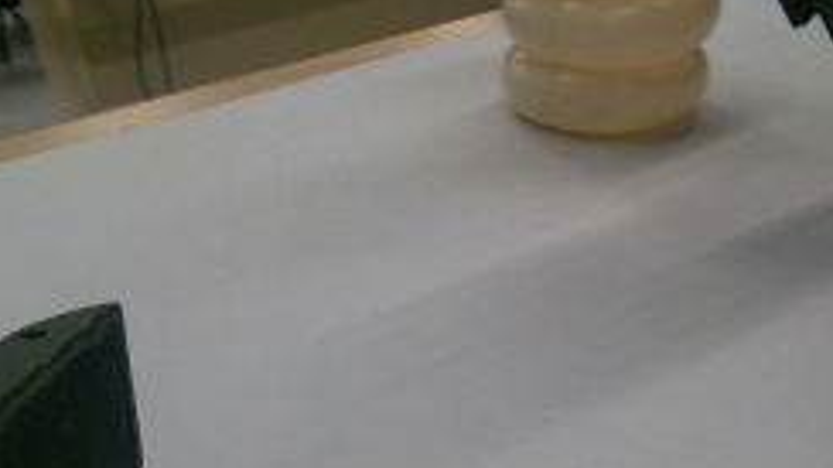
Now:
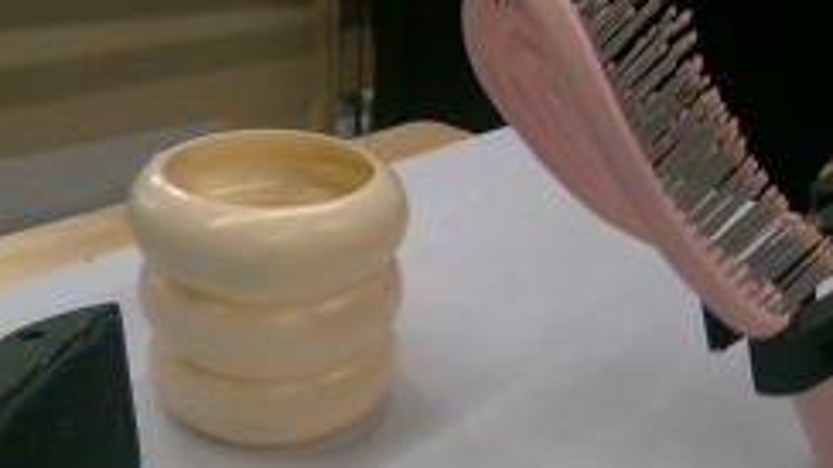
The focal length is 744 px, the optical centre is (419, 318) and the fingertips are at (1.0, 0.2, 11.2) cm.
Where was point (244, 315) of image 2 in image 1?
[595, 9]
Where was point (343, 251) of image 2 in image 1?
out of view
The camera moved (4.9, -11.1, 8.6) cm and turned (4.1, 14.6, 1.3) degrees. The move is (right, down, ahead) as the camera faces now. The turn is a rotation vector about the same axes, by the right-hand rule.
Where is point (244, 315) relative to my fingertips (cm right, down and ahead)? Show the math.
Match in image 1: (595, 9)
Lens distortion: small
Without the rotation = (595, 9) rotated by (-4.1, -14.6, -1.3) degrees = (394, 75)
Parallax in y = 75 - 315 = -240 px
Pixels from centre = 75 - 318 = -243 px
Depth = (focal length * move down - pixels from centre * move ahead) / parallax = (744 * (-11.1) - (-243) * 8.6) / (-240) = (-8258.4 - (-2089.8)) / (-240) = -6168.6 / (-240) = 25.7 cm
Right of the camera = (x - centre x) * depth / focal length = (244 - 419) * 25.7 / 744 = -6.0 cm
Down from the camera = (y - centre y) * depth / focal length = (315 - 318) * 25.7 / 744 = -0.1 cm
From the fingertips = (right, down, depth) - fingertips = (-6.0, -0.1, 25.7) - (1.0, 0.2, 11.2) = (-7.0, -0.3, 14.5) cm
Between the fingers? no
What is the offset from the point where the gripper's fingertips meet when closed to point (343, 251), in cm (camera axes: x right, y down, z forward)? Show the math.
Match in image 1: out of view, so can't triangulate
Estimated depth ≈ 25.2 cm
Right of the camera = (x - centre x) * depth / focal length = (343 - 419) * 25.2 / 744 = -2.6 cm
Down from the camera = (y - centre y) * depth / focal length = (251 - 318) * 25.2 / 744 = -2.3 cm
From the fingertips = (right, down, depth) - fingertips = (-2.6, -2.3, 25.2) - (1.0, 0.2, 11.2) = (-3.6, -2.5, 14.0) cm
Between the fingers? no
